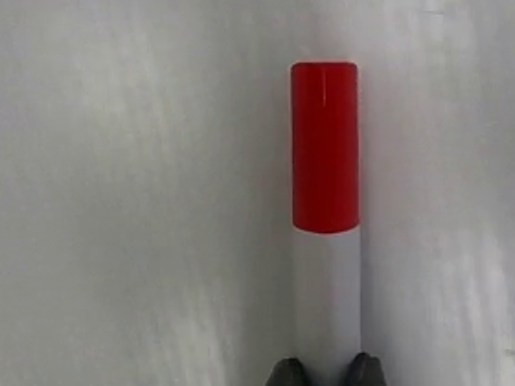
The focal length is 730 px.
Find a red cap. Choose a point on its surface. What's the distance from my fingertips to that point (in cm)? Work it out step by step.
Where the fingertips would meet: at (332, 375), depth ≈ 14.9 cm
Red cap: at (324, 87), depth ≈ 12.4 cm
Forward = object depth − fingertip depth = 12.4 − 14.9 = -2.5 cm
Right of the fingertips ≈ -0.1 cm
Down from the fingertips ≈ -5.2 cm
Total distance = √(forward² + right² + down²) = √((-2.5)² + (-0.1)² + (-5.2)²) = 5.8 cm
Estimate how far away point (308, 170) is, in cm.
12.9
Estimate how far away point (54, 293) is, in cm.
14.6
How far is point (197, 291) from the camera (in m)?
0.147
